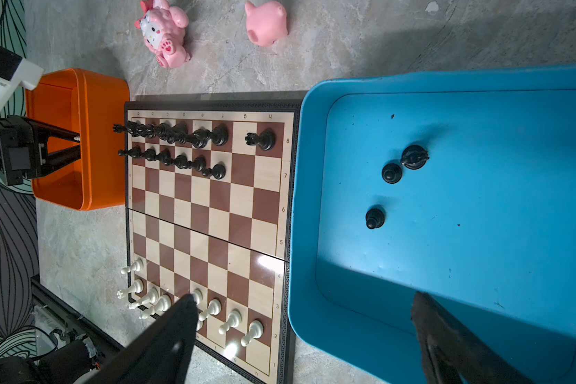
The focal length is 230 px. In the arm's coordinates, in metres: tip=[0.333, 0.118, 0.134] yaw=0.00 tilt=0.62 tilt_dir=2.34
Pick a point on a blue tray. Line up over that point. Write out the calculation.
Blue tray: pixel (500, 234)
Spot straight below the gripper: (363, 229)
Gap right in the picture ≈ 0.094 m
Gap up in the picture ≈ 0.007 m (as if seen from straight overhead; perspective puts the point's pixel below the landing spot)
Picture right, in the arm's axes = (cos(yaw), sin(yaw)) = (cos(0.00), sin(0.00)) = (1.000, 0.000)
Picture up, in the arm's axes = (-sin(yaw), cos(yaw)) = (0.000, 1.000)
Move = gap right · picture right + gap up · picture up = 0.094 · (1.000, 0.000) + 0.007 · (0.000, 1.000) = (0.094, 0.007) m
Goal = tip + move = (0.333, 0.118) + (0.094, 0.007) = (0.427, 0.125) m
Length of the move = √(0.094² + 0.007²) = 0.094 m
Lined up before the move (within 0.02 m)? 0.094 ≥ 0.02, so no
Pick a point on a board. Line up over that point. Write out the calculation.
Board: pixel (208, 229)
Spot straight below the gripper: (363, 229)
Gap right in the picture ≈ -0.177 m
Gap up in the picture ≈ -0.017 m
Picture right, in the arm's axes = (cos(yaw), sin(yaw)) = (cos(0.00), sin(0.00)) = (1.000, 0.000)
Picture up, in the arm's axes = (-sin(yaw), cos(yaw)) = (0.000, 1.000)
Move = gap right · picture right + gap up · picture up = -0.177 · (1.000, 0.000) + (-0.017) · (0.000, 1.000) = (-0.177, -0.017) m
Goal = tip + move = (0.333, 0.118) + (-0.177, -0.017) = (0.156, 0.101) m
Length of the move = √((-0.177)² + (-0.017)²) = 0.178 m
Lined up before the move (within 0.02 m)? 0.178 ≥ 0.02, so no
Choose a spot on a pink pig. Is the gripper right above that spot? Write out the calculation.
Pink pig: pixel (162, 25)
Spot straight below the gripper: (363, 229)
Gap right in the picture ≈ -0.213 m
Gap up in the picture ≈ 0.198 m
Picture right, in the arm's axes = (cos(yaw), sin(yaw)) = (cos(0.00), sin(0.00)) = (1.000, 0.000)
Picture up, in the arm's axes = (-sin(yaw), cos(yaw)) = (0.000, 1.000)
Move = gap right · picture right + gap up · picture up = -0.213 · (1.000, 0.000) + 0.198 · (0.000, 1.000) = (-0.213, 0.198) m
Goal = tip + move = (0.333, 0.118) + (-0.213, 0.198) = (0.120, 0.316) m
Length of the move = √((-0.213)² + 0.198²) = 0.291 m
Lined up (within 0.02 m)? 0.291 ≥ 0.02, so no
